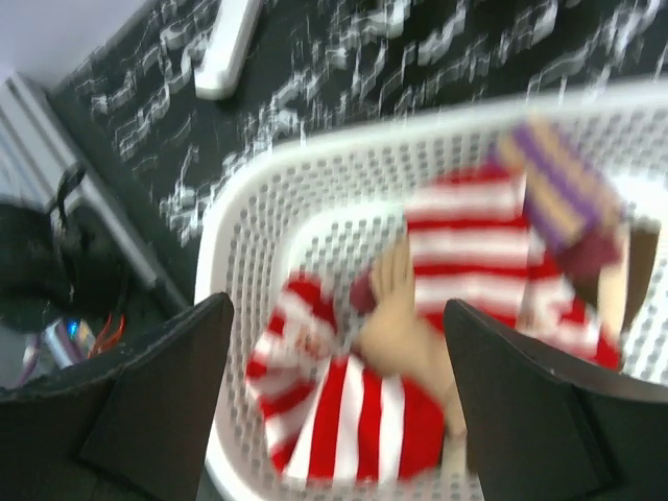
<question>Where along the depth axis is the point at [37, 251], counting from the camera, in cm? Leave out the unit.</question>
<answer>27.8</answer>
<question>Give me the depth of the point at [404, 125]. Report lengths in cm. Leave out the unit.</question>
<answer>26.0</answer>
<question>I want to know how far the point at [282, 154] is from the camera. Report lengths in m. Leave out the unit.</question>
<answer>0.279</answer>
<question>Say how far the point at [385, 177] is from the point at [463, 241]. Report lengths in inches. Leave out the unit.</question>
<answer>3.7</answer>
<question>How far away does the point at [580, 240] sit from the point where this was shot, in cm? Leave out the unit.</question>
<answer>24.5</answer>
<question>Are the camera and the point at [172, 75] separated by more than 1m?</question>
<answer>No.</answer>
